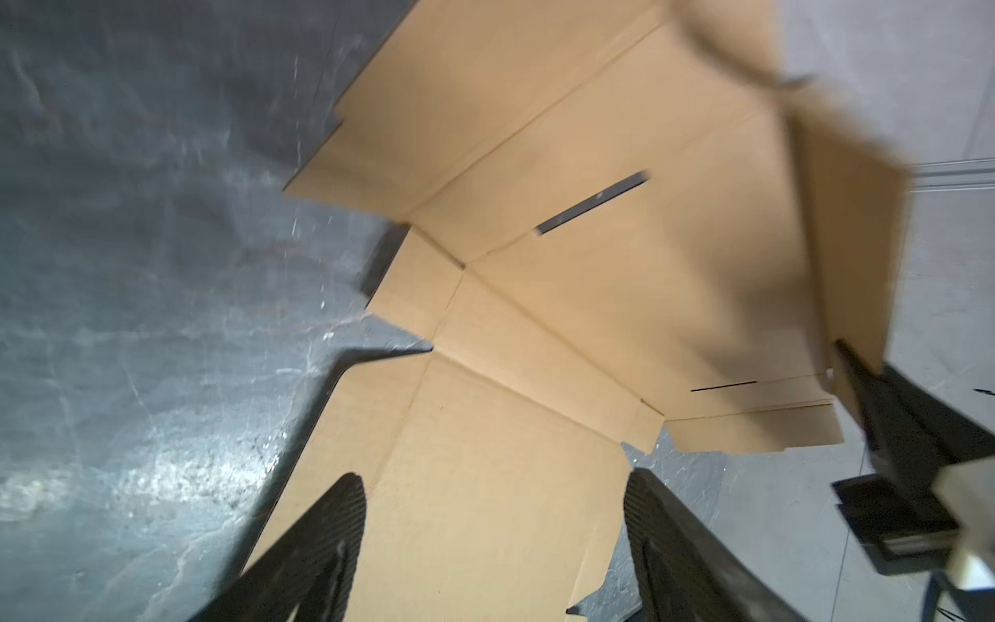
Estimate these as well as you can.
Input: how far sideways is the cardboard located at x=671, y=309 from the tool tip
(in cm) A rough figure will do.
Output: 12cm to the right
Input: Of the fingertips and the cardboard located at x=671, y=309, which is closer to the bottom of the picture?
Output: the fingertips
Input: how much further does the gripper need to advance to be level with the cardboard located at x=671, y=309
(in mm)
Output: 141mm
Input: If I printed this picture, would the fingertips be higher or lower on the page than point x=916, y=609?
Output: higher
